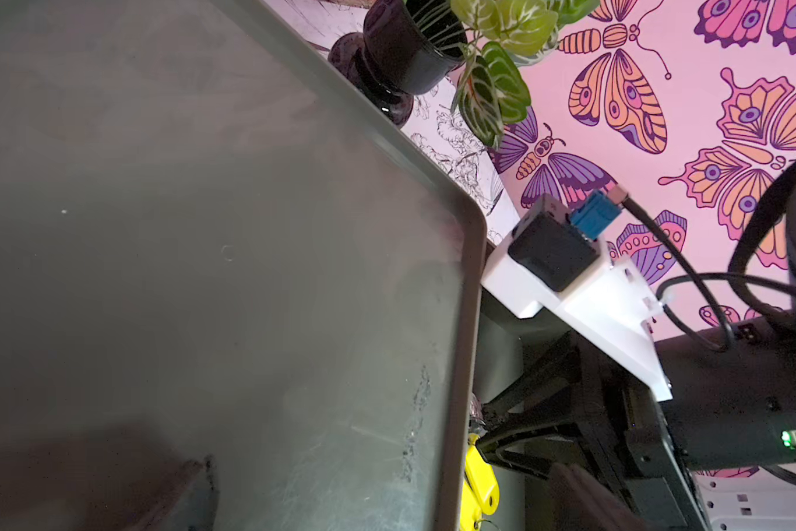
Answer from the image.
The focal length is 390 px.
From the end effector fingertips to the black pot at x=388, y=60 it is 345 millimetres.
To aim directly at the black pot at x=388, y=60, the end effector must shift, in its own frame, up.
